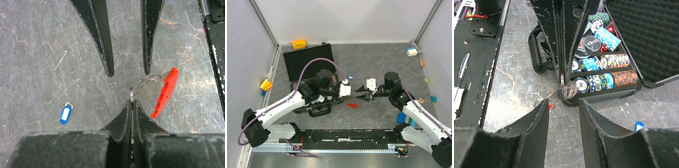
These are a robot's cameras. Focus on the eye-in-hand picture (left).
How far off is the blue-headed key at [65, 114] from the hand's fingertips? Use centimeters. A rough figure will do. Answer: 30 cm.
